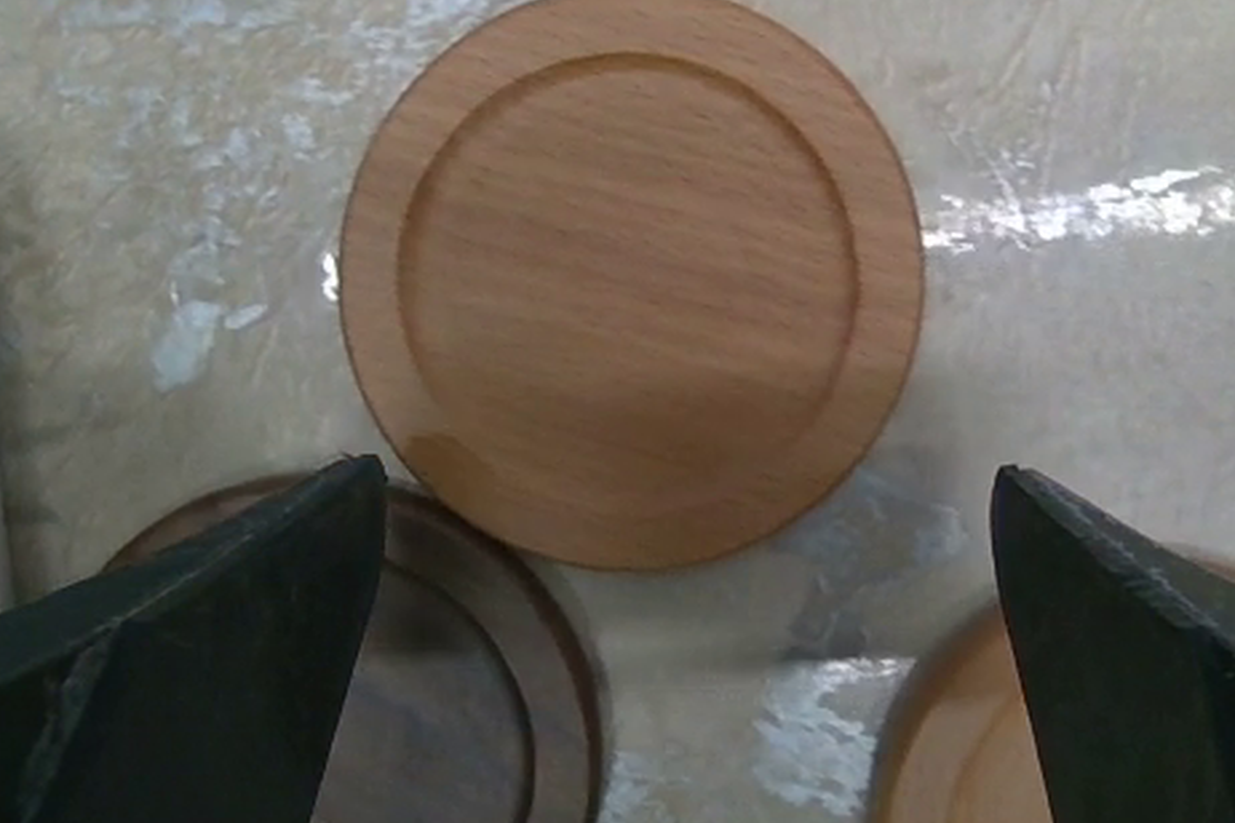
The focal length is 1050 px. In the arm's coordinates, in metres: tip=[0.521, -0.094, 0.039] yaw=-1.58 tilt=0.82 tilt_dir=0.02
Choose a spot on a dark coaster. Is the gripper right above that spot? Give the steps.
Dark coaster: pixel (447, 733)
Going straight down, the gripper lands at: (692, 467)
Gap right in the picture ≈ -0.039 m
Gap up in the picture ≈ -0.043 m
Picture right, in the arm's axes = (cos(yaw), sin(yaw)) = (cos(-1.58), sin(-1.58)) = (-0.009, -1.000)
Picture up, in the arm's axes = (-sin(yaw), cos(yaw)) = (1.000, -0.009)
Move = gap right * picture right + gap up * picture up = -0.039 * (-0.009, -1.000) + (-0.043) * (1.000, -0.009) = (-0.043, 0.039) m
Goal = tip + move = (0.521, -0.094) + (-0.043, 0.039) = (0.478, -0.055) m
Distance to move = sqrt((-0.043)^2 + 0.039^2) = 0.058 m
Lined up (within 0.02 m)? 0.058 >= 0.02, so no
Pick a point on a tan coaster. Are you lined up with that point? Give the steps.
Tan coaster: pixel (632, 273)
Going straight down, the gripper lands at: (692, 467)
Gap right in the picture ≈ -0.009 m
Gap up in the picture ≈ 0.030 m
Picture right, in the arm's axes = (cos(yaw), sin(yaw)) = (cos(-1.58), sin(-1.58)) = (-0.009, -1.000)
Picture up, in the arm's axes = (-sin(yaw), cos(yaw)) = (1.000, -0.009)
Move = gap right * picture right + gap up * picture up = -0.009 * (-0.009, -1.000) + 0.030 * (1.000, -0.009) = (0.030, 0.009) m
Goal = tip + move = (0.521, -0.094) + (0.030, 0.009) = (0.551, -0.085) m
Distance to move = sqrt(0.030^2 + 0.009^2) = 0.031 m
Lined up (within 0.02 m)? 0.031 >= 0.02, so no
